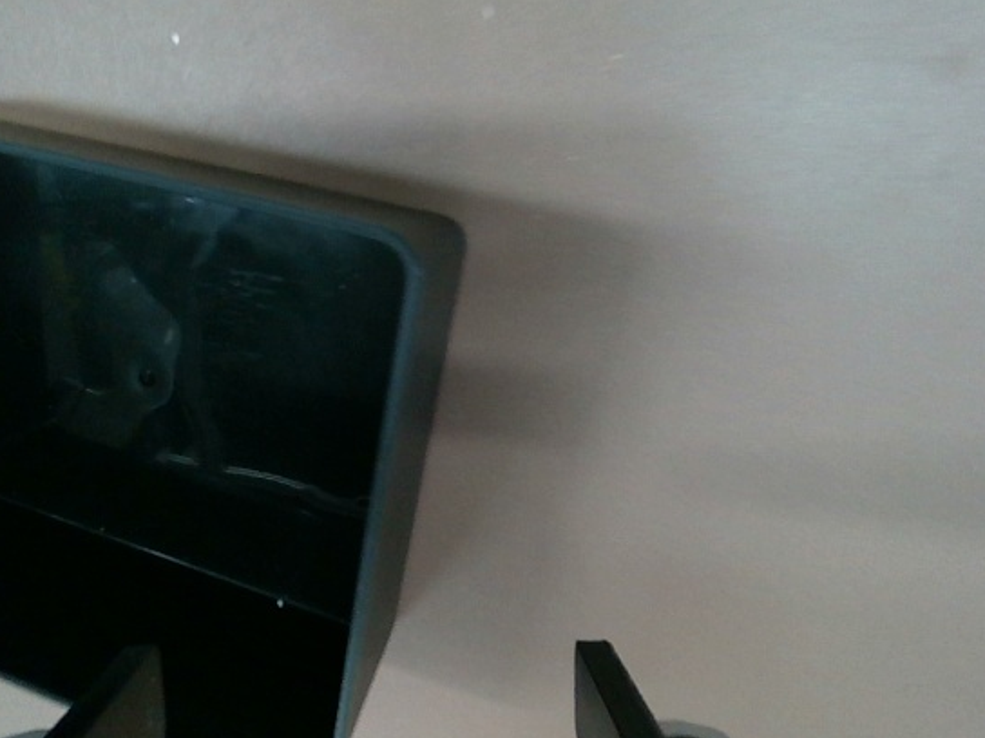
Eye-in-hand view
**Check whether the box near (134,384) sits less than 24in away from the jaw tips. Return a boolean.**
true

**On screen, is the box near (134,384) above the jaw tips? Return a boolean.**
true

